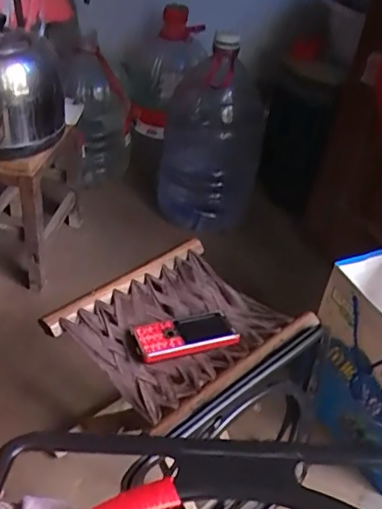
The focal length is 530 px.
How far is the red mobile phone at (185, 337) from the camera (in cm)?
67.1
